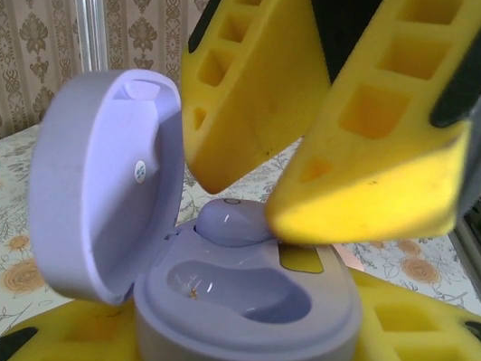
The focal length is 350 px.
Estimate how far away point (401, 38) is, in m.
0.06
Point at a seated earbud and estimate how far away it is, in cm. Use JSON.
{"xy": [228, 222], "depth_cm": 8.0}
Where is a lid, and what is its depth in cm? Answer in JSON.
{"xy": [108, 165], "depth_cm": 6.6}
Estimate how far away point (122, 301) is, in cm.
6.1
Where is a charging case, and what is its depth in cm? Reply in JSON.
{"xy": [252, 297], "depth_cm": 6.4}
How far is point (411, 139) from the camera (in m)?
0.06
